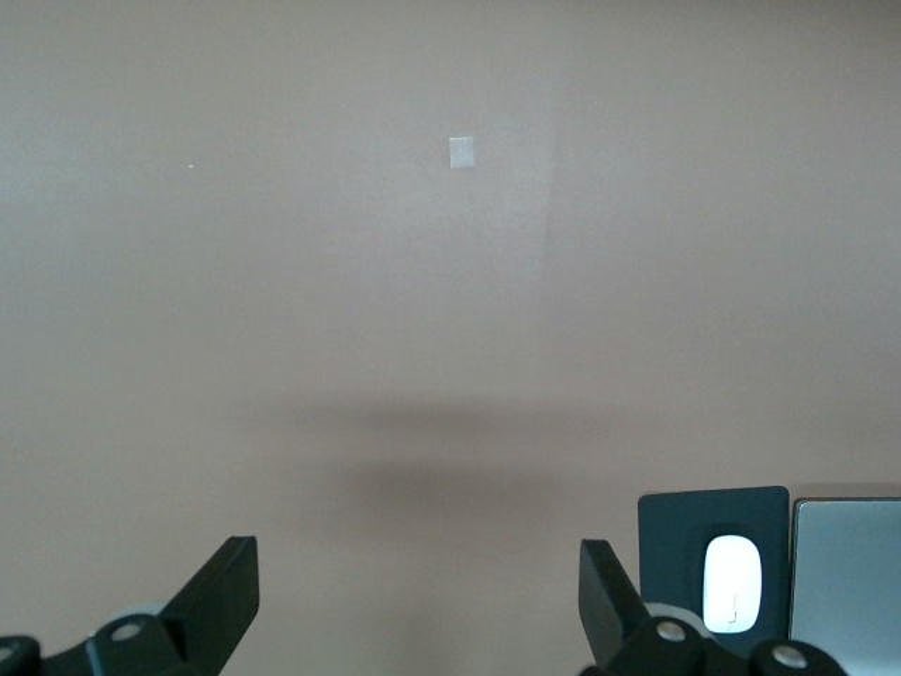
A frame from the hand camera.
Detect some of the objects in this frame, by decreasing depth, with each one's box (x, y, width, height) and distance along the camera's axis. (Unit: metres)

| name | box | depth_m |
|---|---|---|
| black mouse pad | [638, 486, 152, 170] | 0.589 |
| gray laptop | [790, 499, 111, 177] | 0.581 |
| white computer mouse | [702, 535, 60, 99] | 0.576 |
| small white square | [449, 137, 25, 32] | 0.549 |

